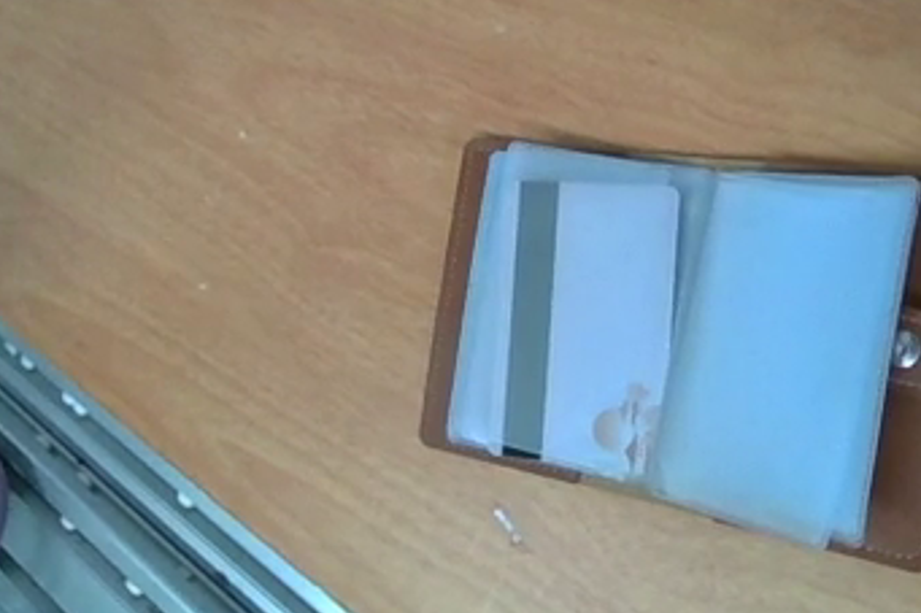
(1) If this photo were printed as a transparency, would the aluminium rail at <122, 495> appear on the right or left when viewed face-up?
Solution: left
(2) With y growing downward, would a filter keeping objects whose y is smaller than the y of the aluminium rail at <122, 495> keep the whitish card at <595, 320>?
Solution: yes
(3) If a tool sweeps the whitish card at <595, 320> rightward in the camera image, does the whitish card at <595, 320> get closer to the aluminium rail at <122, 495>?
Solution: no
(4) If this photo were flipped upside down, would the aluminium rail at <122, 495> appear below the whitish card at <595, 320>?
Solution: no
